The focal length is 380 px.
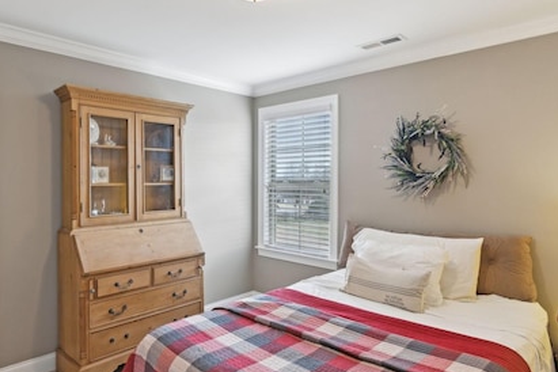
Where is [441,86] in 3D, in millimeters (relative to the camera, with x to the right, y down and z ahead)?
(1286, -793, 3013)

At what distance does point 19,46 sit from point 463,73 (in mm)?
3297

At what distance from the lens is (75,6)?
90.2 inches

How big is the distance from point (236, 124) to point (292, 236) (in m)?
1.38

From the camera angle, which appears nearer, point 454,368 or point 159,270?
point 454,368

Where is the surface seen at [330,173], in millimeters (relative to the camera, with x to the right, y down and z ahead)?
(502, -132, 3733)

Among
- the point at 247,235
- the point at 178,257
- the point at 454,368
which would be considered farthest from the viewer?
the point at 247,235

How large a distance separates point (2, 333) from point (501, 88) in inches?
155

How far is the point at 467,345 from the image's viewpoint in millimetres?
1817

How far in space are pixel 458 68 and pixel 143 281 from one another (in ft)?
9.54

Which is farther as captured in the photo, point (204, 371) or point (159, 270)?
point (159, 270)

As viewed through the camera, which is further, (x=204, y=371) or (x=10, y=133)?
(x=10, y=133)

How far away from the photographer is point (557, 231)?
256 cm

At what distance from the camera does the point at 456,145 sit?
9.60ft

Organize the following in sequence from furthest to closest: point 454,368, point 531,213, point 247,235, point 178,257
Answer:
point 247,235, point 178,257, point 531,213, point 454,368

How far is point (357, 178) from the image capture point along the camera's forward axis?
354 centimetres

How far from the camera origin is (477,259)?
2579 mm

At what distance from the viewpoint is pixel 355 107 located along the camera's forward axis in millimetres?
3532

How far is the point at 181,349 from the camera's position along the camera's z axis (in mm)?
1792

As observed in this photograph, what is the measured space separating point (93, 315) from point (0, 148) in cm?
134

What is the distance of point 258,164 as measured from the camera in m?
4.38

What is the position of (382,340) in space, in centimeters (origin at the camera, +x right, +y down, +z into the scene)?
(49, 73, 185)

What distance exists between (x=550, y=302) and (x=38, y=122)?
149 inches
